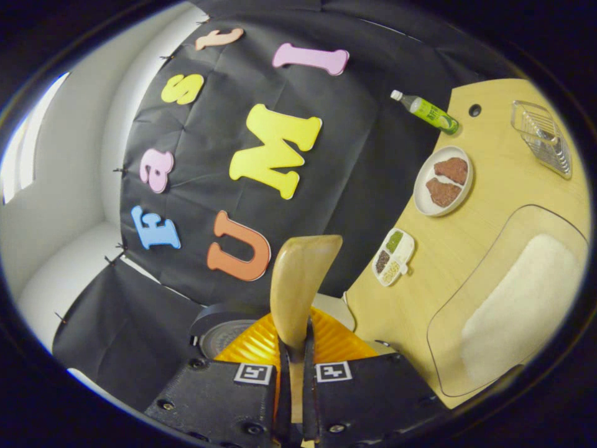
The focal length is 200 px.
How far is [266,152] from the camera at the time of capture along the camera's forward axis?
740mm

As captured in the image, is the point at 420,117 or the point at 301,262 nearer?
the point at 301,262

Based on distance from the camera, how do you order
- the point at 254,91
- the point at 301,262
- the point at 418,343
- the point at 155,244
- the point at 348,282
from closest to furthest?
1. the point at 301,262
2. the point at 418,343
3. the point at 254,91
4. the point at 348,282
5. the point at 155,244

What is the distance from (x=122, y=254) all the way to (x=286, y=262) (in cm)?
158.8

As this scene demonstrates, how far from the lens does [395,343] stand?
34.3 centimetres

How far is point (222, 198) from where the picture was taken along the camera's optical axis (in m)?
0.839

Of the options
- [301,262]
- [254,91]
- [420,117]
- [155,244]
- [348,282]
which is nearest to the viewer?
[301,262]

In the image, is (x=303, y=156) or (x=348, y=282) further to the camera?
(x=348, y=282)

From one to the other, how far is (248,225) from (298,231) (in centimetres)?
22.0

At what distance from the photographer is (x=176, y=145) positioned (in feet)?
2.518

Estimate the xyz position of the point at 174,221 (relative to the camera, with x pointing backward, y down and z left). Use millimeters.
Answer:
(-913, -16, 650)

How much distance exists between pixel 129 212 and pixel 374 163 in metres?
1.388

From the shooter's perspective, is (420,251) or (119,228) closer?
(420,251)

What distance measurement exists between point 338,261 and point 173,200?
0.868m

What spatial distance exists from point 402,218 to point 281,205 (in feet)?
1.518

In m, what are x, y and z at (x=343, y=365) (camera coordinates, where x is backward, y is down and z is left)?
(-0.060, 0.064, -0.019)

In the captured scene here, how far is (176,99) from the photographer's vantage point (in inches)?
26.15

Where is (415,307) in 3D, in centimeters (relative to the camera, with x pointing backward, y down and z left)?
(-36.1, 20.9, -26.7)

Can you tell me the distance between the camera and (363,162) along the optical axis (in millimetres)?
683

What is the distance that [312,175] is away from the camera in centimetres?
74.4

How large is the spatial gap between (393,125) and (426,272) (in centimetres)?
58.4

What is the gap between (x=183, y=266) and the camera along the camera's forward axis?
98.1cm

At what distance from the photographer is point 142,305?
0.810m
